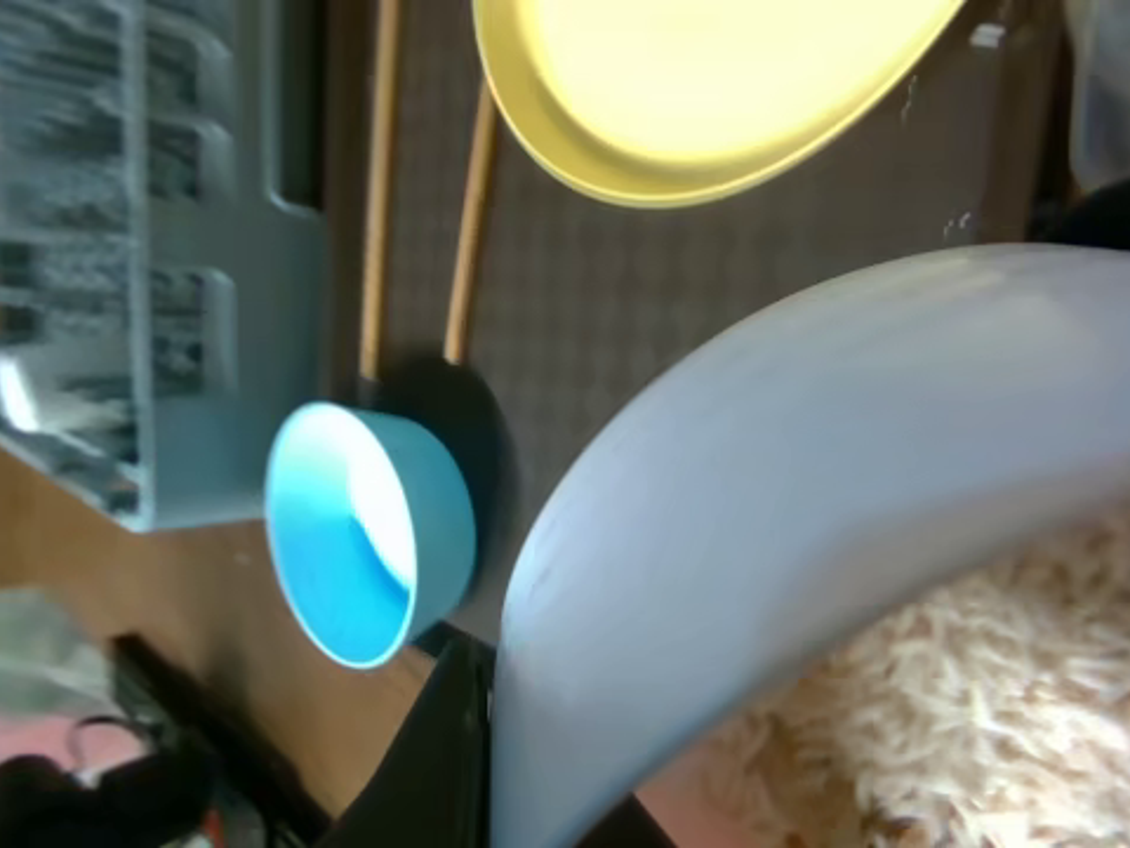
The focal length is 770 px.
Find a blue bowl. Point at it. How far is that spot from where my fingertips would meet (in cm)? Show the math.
Where the fingertips would meet: pixel (488, 701), depth: about 9.5 cm
Blue bowl: pixel (368, 498), depth: about 39.9 cm
Ahead = object depth - fingertip depth = 39.9 - 9.5 = 30.4 cm
Right of the fingertips: about -6.3 cm
Down from the fingertips: about 0.5 cm
Total distance = sqrt(ahead^2 + right^2 + down^2) = sqrt(30.4^2 + (-6.3)^2 + 0.5^2) = 31.0 cm
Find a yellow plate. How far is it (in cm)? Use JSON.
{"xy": [667, 95], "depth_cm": 25.6}
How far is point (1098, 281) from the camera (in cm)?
7.3
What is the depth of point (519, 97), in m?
0.290
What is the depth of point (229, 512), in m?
0.406
